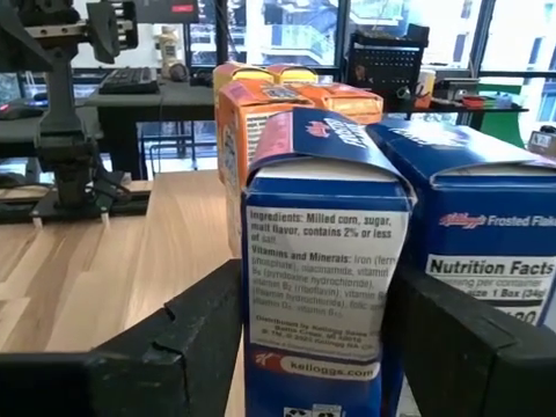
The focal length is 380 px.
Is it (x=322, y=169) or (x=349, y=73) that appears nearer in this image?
(x=322, y=169)

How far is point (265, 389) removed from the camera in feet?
0.329

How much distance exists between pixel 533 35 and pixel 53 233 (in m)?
5.134

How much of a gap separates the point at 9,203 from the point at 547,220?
0.802 meters

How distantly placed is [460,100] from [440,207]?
308.1cm

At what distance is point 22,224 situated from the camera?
2.119 feet

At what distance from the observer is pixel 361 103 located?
0.750 feet

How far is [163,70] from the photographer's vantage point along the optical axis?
139.6 centimetres

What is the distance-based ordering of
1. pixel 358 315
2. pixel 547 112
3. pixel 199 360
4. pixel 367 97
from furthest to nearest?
pixel 547 112 → pixel 367 97 → pixel 358 315 → pixel 199 360

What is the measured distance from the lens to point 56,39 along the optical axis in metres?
0.403

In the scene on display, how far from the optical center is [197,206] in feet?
1.220

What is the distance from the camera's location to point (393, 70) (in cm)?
221.1

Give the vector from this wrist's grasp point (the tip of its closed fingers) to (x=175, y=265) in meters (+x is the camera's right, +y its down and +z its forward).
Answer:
(-0.086, 0.023, 0.166)

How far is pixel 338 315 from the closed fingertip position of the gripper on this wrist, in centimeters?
2.0

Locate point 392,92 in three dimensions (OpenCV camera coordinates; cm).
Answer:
(68.9, -70.3, 225.6)

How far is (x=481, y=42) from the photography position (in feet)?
12.972

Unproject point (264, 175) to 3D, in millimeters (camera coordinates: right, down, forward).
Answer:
(-3, -7, 85)

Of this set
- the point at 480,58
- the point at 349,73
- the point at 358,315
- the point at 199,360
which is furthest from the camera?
the point at 480,58

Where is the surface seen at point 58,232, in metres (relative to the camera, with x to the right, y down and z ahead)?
(-0.364, 0.039, 0.624)

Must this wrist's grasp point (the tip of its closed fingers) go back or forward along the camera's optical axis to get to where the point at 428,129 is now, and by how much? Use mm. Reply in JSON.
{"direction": "forward", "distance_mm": 21}

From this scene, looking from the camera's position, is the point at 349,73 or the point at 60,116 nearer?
the point at 60,116

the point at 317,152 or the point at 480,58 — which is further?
the point at 480,58

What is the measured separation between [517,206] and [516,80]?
5.187 meters

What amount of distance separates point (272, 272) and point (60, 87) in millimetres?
658

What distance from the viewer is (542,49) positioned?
164.96 inches

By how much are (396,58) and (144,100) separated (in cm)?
168.7

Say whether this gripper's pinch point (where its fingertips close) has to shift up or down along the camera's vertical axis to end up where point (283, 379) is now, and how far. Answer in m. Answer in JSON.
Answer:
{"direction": "down", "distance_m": 0.026}
